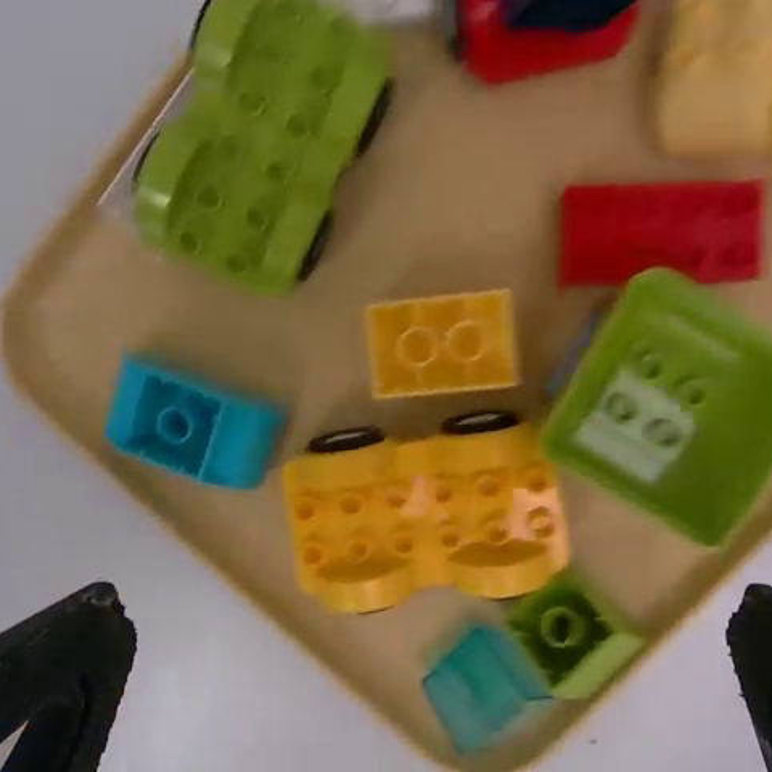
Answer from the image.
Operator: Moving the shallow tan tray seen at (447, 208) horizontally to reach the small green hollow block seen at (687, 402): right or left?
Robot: right
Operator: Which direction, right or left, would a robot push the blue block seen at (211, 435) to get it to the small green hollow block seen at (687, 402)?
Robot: right
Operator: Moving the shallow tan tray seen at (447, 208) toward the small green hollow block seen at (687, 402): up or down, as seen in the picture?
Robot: down
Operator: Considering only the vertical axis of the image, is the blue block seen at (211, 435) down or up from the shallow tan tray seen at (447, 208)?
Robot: down
